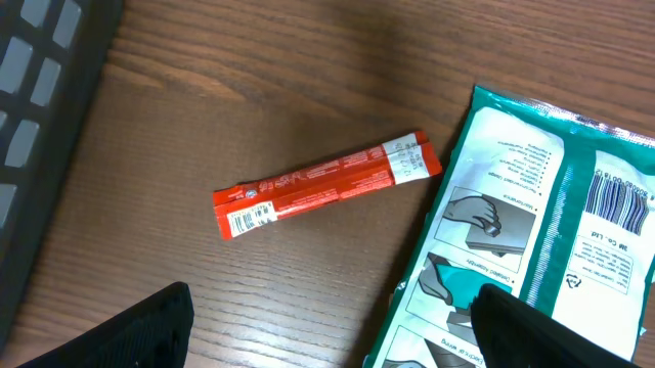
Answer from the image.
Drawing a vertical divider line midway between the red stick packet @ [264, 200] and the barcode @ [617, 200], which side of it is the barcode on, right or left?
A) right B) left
A

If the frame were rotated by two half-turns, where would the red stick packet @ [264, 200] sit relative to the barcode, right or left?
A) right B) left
B

